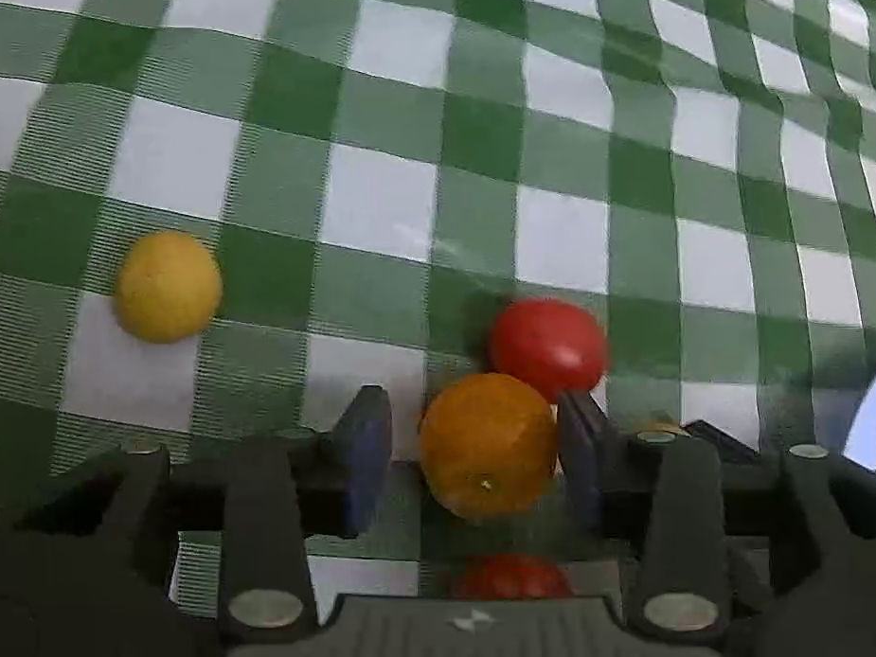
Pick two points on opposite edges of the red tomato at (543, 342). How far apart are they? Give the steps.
Actual span ≈ 3.5 cm
Opposite edges: (496, 317), (604, 375)
Span in pixels = sqrt((604 - 496)^2 + (375 - 317)^2) = 123 px
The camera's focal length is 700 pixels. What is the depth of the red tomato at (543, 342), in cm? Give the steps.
Depth = focal length * actual span / span in pixels = 700 * 3.5 / 123 = 19.9 cm
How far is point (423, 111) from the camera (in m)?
0.224
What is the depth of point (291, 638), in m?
0.055
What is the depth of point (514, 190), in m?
0.227
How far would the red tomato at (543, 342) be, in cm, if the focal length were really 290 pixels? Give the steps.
Depth = focal length * actual span / span in pixels = 290 * 3.5 / 123 = 8.3 cm
